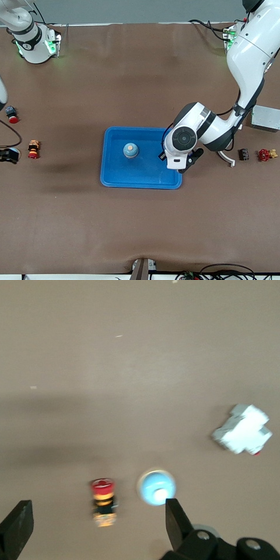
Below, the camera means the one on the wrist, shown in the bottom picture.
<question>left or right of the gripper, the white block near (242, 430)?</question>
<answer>Right.</answer>
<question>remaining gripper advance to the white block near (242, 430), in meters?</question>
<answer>0.215m.</answer>
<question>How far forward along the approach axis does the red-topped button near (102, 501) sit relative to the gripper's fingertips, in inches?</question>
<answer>8.4in.</answer>
